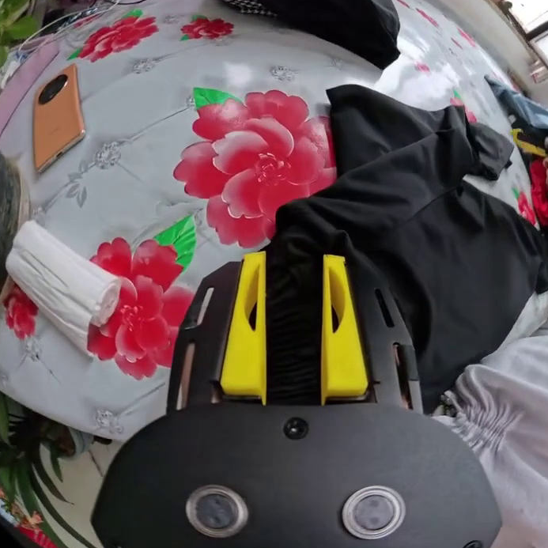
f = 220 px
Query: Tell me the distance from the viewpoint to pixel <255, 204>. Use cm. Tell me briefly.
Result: Looking through the camera, pixel <255, 204> is about 21.3 cm away.
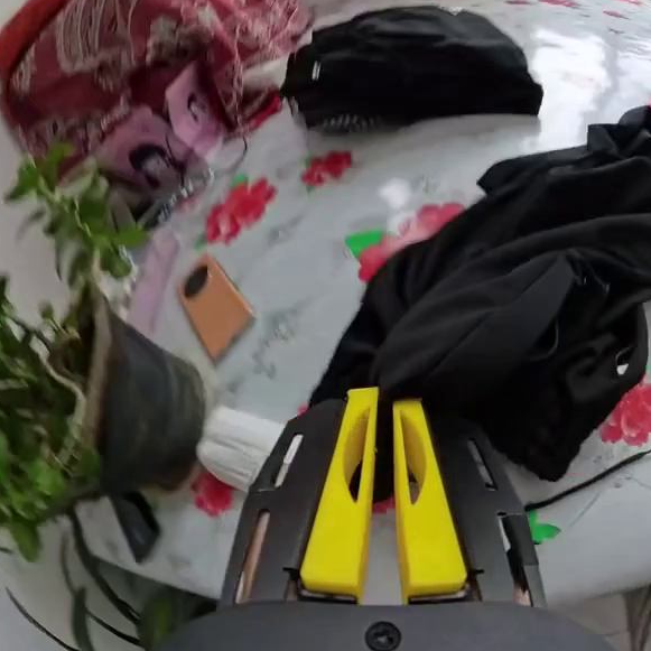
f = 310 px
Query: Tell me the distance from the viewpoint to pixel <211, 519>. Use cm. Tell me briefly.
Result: Looking through the camera, pixel <211, 519> is about 31.1 cm away.
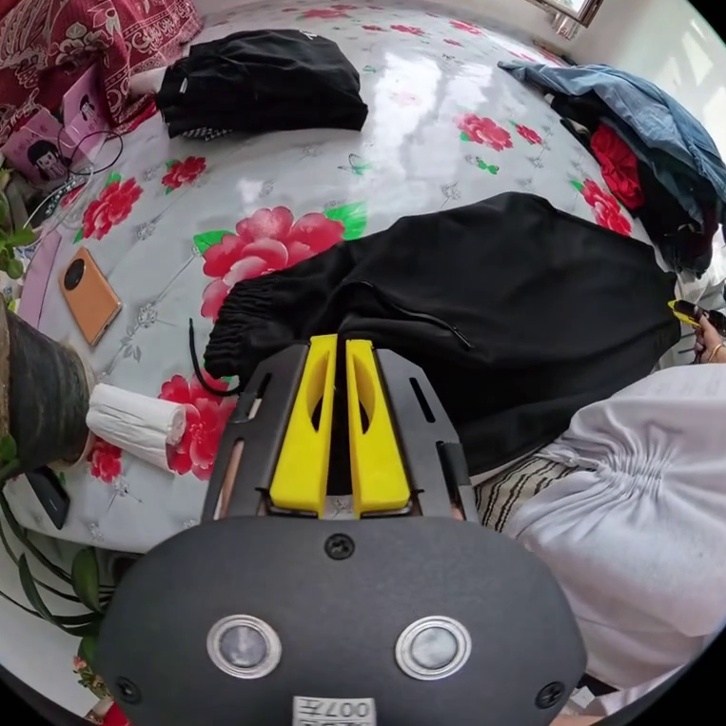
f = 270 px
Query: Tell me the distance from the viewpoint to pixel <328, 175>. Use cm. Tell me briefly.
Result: Looking through the camera, pixel <328, 175> is about 33.5 cm away.
